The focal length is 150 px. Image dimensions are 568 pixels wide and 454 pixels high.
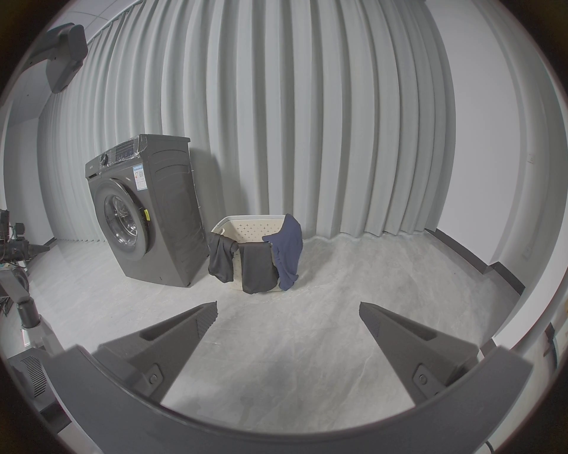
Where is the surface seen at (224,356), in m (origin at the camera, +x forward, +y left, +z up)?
(0.481, 0.240, -0.517)

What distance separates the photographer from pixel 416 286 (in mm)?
736

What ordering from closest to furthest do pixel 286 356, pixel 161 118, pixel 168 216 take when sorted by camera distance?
pixel 286 356
pixel 168 216
pixel 161 118

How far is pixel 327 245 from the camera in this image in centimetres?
122.2

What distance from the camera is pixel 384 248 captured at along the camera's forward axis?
114.0 centimetres

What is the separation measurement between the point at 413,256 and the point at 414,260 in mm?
64

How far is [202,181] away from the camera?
40.62 inches

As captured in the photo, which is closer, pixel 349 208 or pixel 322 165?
pixel 322 165

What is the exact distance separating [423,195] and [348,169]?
0.800 meters

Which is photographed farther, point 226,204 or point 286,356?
point 226,204

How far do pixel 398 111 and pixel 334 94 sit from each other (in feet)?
1.676

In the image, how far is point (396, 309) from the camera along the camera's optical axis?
2.065 ft

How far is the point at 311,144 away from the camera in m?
0.946

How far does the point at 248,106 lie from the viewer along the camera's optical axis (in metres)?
0.824

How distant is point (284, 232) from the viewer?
655mm

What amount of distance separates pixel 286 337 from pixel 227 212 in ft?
2.958

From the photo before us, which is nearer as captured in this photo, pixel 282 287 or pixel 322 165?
pixel 282 287

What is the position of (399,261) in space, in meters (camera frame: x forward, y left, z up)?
(0.970, -0.859, -0.256)

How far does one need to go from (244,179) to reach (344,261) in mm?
933

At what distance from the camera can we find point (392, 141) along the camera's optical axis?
924mm

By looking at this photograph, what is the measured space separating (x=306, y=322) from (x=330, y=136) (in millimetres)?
1135

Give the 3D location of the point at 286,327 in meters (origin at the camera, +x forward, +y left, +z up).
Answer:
(0.612, -0.008, -0.446)

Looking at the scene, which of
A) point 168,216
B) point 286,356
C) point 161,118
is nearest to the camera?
point 286,356
